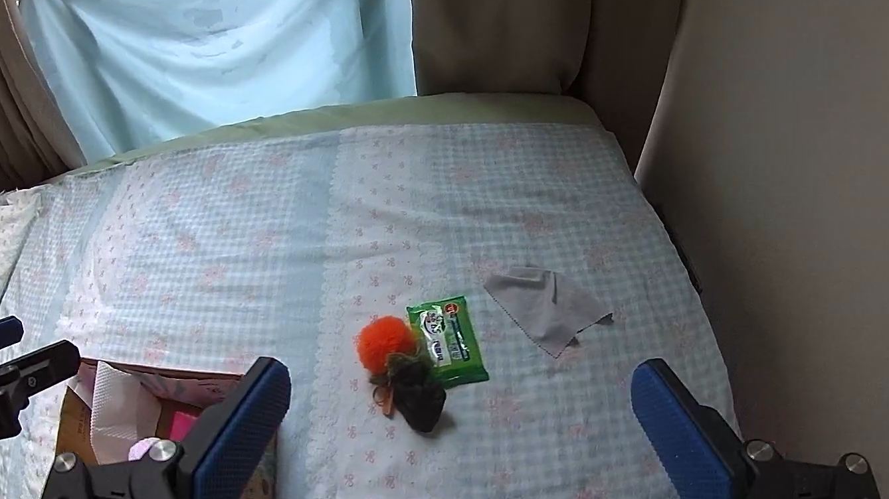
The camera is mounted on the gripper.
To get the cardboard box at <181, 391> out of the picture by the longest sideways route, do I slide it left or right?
right

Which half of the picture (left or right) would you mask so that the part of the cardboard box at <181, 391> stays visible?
right

